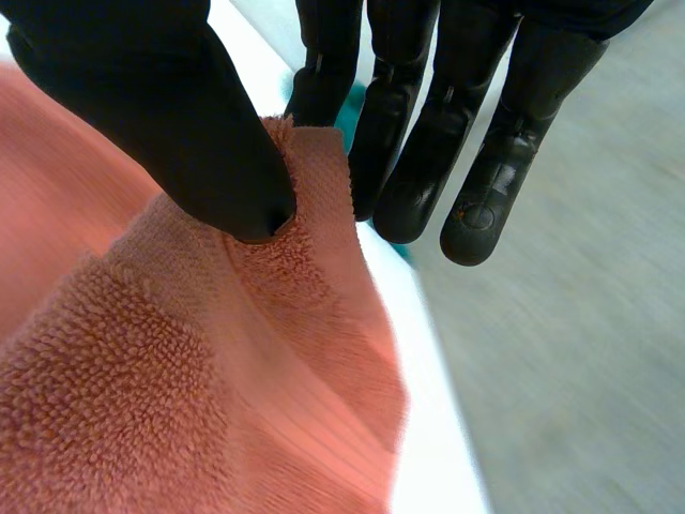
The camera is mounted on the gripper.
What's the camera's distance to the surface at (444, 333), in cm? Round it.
68 cm.

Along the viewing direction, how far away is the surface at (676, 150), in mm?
Maybe 595 mm.

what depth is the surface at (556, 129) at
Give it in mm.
Roughly 728 mm from the viewpoint.

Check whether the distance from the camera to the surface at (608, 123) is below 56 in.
yes

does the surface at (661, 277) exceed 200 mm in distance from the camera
yes

